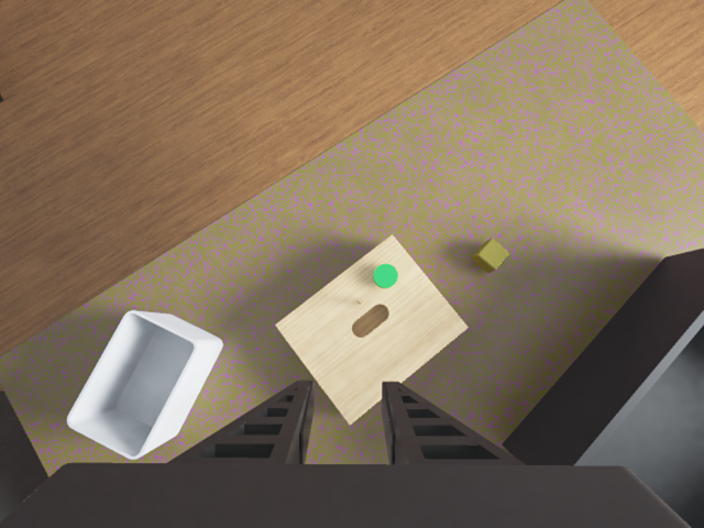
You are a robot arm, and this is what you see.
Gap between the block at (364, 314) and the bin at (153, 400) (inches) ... 3.0
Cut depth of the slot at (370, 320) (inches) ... 0.9
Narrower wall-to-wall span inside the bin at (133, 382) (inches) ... 3.1
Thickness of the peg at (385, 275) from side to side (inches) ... 1.1
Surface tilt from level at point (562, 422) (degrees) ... 90
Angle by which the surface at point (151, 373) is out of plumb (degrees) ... 90
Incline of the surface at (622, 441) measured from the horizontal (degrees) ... 0
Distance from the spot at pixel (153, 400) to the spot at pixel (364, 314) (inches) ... 10.6
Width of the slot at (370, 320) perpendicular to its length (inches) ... 0.8
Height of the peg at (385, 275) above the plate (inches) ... 0.5
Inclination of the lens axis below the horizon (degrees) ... 81
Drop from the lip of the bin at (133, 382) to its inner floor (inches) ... 3.2
